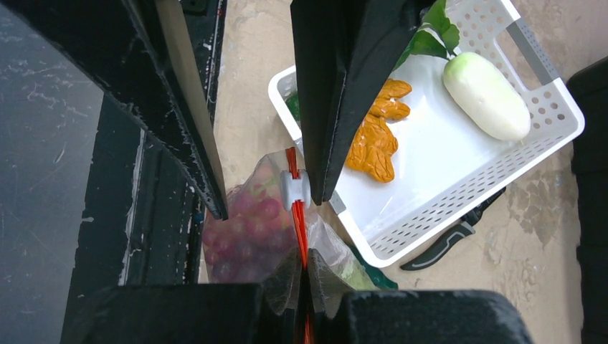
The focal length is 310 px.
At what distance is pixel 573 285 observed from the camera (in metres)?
0.402

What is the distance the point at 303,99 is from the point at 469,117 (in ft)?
1.212

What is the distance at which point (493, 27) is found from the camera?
0.365 meters

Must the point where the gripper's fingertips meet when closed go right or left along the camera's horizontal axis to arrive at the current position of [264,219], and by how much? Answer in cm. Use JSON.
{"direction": "left", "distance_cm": 3.4}

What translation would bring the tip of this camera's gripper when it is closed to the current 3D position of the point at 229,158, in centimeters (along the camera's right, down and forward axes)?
(-9.1, -5.7, 21.8)

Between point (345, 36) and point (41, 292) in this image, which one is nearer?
point (345, 36)

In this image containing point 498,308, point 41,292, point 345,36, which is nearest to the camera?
point 498,308

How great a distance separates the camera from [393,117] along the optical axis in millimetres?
382

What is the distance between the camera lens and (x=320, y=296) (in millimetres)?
82

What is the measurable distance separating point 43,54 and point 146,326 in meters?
0.447

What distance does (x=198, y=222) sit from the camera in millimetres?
349

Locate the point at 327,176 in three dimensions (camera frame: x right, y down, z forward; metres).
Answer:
(0.006, 0.000, 0.107)

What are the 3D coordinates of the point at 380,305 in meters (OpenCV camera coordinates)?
(0.007, 0.014, 0.033)

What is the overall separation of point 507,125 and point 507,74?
63 mm

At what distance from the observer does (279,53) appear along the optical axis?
0.391 metres

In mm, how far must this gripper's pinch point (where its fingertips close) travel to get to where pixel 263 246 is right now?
106

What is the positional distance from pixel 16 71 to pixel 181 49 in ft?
1.339

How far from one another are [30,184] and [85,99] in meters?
0.105

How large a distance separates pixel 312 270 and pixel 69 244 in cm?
33.3

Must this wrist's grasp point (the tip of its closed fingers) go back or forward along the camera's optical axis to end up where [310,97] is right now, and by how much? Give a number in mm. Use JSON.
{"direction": "back", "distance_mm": 47}

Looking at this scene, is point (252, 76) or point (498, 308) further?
point (252, 76)

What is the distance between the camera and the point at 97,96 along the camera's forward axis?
345 millimetres

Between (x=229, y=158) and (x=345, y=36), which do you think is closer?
(x=345, y=36)

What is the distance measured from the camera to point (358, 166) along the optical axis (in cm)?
36.6

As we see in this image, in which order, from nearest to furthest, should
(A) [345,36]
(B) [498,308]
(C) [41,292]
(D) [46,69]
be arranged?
1. (B) [498,308]
2. (A) [345,36]
3. (C) [41,292]
4. (D) [46,69]

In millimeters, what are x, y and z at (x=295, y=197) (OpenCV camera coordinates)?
(-5, 8, 122)

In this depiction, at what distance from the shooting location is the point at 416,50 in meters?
0.372
